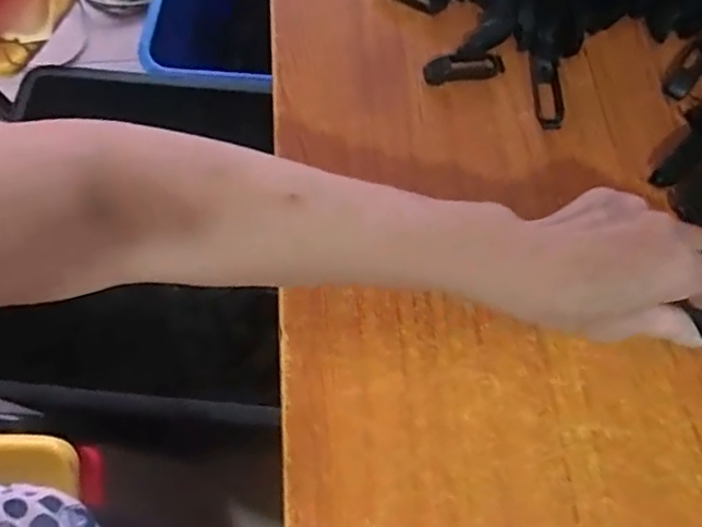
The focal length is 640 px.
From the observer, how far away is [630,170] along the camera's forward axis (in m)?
0.427

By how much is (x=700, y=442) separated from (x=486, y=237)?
0.178 metres

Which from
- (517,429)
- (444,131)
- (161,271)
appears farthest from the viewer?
(444,131)

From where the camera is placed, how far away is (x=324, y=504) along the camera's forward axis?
0.351m

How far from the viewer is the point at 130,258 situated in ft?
0.977

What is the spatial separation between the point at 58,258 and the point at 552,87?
0.339 m

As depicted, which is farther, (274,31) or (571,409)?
(274,31)

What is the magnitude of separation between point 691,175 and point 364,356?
246 mm

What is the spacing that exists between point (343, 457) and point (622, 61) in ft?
1.115

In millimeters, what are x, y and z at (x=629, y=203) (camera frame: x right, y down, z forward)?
(146, -32, 335)

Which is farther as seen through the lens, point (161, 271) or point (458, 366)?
point (458, 366)

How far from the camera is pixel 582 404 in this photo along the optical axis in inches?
14.59

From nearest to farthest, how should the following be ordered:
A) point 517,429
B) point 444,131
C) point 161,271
1. point 161,271
2. point 517,429
3. point 444,131

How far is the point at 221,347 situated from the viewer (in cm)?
95.1

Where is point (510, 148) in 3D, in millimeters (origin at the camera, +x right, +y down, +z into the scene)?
(108, -78, 434)

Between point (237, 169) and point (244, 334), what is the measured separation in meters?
0.679

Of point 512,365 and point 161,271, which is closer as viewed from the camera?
point 161,271

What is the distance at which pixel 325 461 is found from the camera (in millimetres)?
359

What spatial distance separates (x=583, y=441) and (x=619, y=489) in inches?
1.20

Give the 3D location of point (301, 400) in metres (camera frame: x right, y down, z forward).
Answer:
(-0.029, 0.080, 0.374)

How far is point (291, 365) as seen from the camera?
1.250 ft

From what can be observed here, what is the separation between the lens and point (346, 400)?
1.221 feet

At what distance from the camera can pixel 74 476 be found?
0.538 meters
